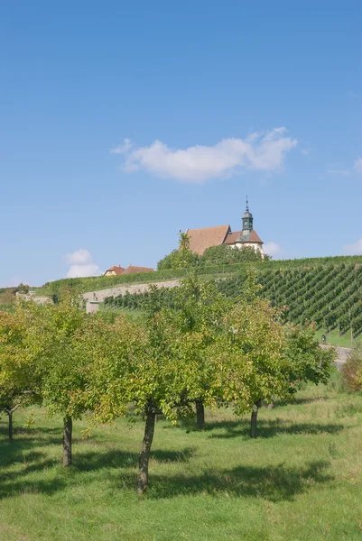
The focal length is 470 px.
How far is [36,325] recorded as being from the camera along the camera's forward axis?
64.2ft

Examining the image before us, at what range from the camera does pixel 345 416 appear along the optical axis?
29734 mm

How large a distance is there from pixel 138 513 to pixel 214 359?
500 centimetres

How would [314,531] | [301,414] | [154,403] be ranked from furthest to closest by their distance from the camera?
[301,414] → [154,403] → [314,531]

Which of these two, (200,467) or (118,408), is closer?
(118,408)

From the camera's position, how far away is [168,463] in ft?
64.3

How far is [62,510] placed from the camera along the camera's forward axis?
14328 mm

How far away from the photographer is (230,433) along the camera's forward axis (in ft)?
90.4

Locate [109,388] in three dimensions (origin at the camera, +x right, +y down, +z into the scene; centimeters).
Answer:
(-207, 342, 1361)

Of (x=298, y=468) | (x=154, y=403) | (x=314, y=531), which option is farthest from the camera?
(x=298, y=468)

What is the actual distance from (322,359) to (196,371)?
22061 millimetres

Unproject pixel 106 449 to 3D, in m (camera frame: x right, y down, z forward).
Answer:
(-3.65, 8.73, 22.84)

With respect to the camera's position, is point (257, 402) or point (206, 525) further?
point (257, 402)

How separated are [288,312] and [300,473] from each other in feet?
172

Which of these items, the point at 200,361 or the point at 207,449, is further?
the point at 207,449

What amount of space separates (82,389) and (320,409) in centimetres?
2068

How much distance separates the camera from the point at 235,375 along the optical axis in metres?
13.5

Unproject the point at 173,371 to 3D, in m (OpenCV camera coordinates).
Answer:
(-0.21, 2.92, 13.61)

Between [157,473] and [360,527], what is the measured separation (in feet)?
26.6

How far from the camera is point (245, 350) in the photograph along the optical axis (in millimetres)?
18984

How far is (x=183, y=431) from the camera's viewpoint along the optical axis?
29.1 metres

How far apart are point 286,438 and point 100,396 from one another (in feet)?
44.8

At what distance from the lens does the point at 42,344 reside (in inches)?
709
